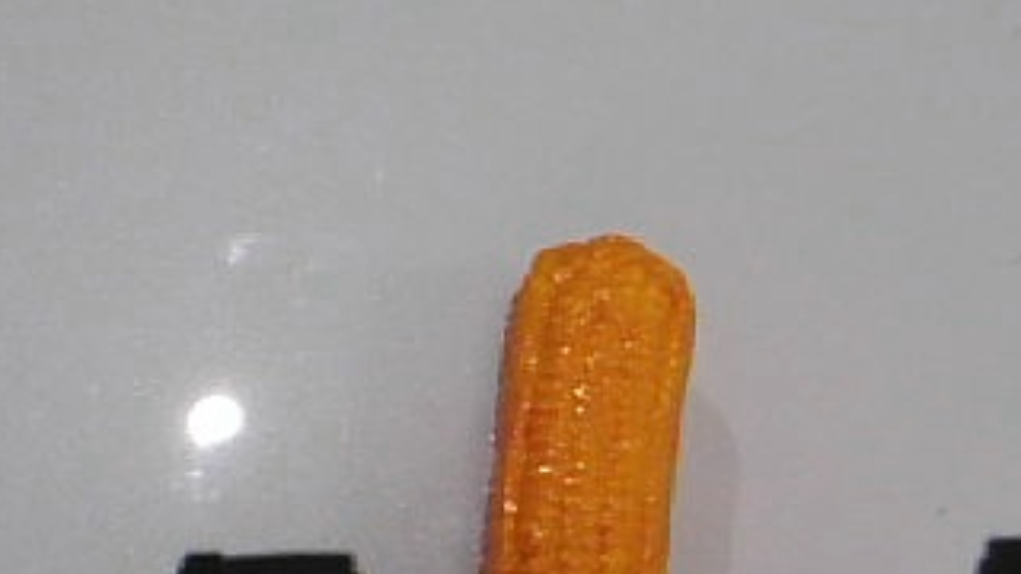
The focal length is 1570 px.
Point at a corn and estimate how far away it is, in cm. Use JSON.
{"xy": [598, 345], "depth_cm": 36.5}
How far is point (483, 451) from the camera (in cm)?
39.6
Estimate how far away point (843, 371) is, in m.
0.416
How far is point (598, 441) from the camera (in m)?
0.351
